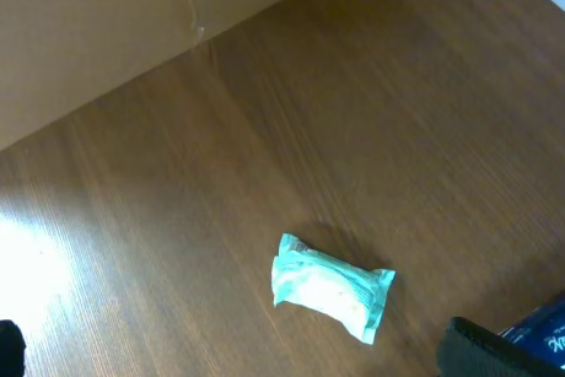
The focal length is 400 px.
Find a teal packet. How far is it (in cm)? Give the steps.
Location: (321, 284)
Opposite edges: (272, 269), (383, 308)
Apparent span = √((383 − 272)² + (308 − 269)²) = 118 px
Real span ≈ 11.4 cm
Depth = focal length × real span ÷ apparent span = 400 × 11.4 ÷ 118 = 38.6 cm
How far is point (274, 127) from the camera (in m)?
0.50
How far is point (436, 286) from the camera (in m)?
0.41
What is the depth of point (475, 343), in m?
0.07
